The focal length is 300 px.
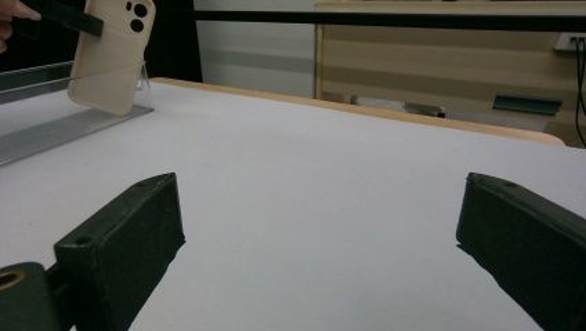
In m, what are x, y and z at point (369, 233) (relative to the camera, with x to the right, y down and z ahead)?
(0.057, 0.051, 0.221)

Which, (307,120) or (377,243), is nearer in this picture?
(377,243)

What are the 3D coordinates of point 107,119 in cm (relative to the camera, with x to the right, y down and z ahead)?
(-25.2, -6.3, 40.6)

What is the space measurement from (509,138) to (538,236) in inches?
13.95

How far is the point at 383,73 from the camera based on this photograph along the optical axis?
4.581ft

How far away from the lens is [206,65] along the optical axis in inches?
71.12

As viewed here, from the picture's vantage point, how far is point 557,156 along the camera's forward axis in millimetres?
315

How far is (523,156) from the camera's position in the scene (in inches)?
12.49

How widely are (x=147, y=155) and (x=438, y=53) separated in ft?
4.204

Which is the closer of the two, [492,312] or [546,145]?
[492,312]

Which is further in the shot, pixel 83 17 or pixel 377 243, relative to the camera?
pixel 83 17

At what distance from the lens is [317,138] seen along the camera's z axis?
1.201 ft

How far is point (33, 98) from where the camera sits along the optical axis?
0.345 metres

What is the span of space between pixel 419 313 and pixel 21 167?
15.35 inches

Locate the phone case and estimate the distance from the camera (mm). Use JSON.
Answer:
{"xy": [111, 58], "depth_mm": 426}

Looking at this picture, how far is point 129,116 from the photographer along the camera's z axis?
0.427 m

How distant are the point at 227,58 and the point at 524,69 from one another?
4.614ft

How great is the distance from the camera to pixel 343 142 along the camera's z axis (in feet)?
1.164

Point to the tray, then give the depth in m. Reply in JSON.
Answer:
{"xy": [61, 127], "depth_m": 0.367}
